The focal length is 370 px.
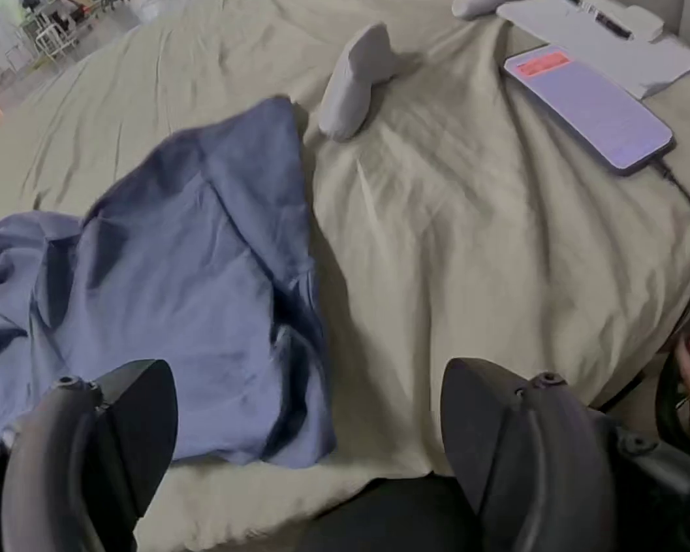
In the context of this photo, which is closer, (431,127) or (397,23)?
(431,127)

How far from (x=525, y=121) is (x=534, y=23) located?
0.179 meters

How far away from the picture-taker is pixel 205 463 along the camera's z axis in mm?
178

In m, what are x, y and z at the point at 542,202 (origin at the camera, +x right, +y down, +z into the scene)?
(0.128, -0.042, 0.215)

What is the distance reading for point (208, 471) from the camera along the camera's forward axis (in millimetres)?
176

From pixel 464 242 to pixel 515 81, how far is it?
0.181 m

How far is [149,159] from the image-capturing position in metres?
0.296

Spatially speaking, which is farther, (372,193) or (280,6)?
(280,6)

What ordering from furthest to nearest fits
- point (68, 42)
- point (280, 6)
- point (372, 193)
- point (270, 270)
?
1. point (68, 42)
2. point (280, 6)
3. point (372, 193)
4. point (270, 270)

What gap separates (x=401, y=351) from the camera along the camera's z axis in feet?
0.630

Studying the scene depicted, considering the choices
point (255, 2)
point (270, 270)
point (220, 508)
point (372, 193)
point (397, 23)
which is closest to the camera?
point (220, 508)

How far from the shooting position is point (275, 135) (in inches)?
11.64

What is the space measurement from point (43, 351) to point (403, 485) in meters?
0.257

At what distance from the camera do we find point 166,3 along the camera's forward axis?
10.110 feet

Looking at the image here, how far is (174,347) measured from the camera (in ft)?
0.676

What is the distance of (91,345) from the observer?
210mm

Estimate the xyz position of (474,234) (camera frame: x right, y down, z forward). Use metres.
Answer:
(0.079, -0.023, 0.217)

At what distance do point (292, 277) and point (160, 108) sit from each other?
349 millimetres

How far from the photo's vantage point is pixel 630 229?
0.189 m

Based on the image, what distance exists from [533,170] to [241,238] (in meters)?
0.205

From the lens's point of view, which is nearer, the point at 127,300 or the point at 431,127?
the point at 127,300

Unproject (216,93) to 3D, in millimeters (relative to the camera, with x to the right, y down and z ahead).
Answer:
(-152, -214, 383)

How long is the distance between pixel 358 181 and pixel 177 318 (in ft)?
0.509
